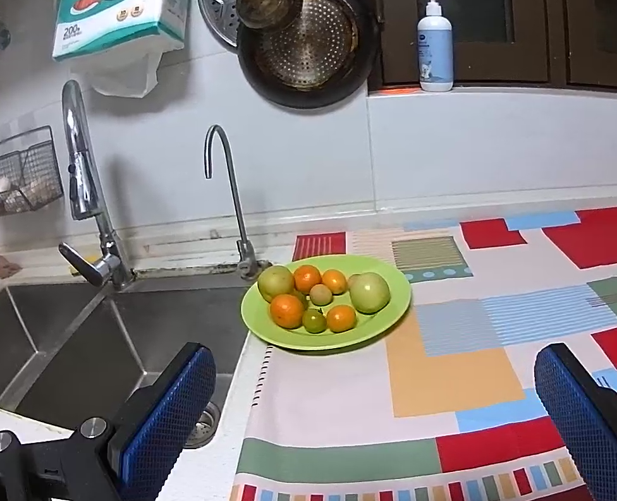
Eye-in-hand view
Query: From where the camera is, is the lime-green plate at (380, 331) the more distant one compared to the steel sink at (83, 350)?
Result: No
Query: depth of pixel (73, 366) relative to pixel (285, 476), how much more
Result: ~20.5 cm
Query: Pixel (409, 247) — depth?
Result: ~63.7 cm
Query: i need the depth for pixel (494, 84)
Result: ~63.4 cm
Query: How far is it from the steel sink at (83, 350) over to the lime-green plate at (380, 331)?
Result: ~45.9 cm
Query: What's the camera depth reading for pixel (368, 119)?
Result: ~63.1 cm
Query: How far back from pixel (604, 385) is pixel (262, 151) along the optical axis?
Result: ~38.6 cm
